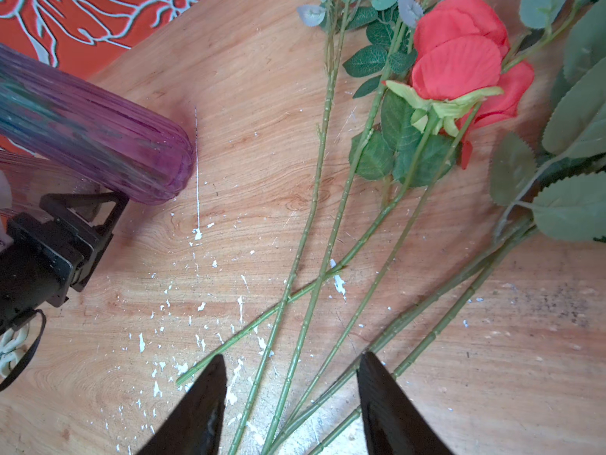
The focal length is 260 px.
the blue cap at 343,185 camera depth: blue cap not visible
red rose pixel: 458,59
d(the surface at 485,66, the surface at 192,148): 30.9 centimeters
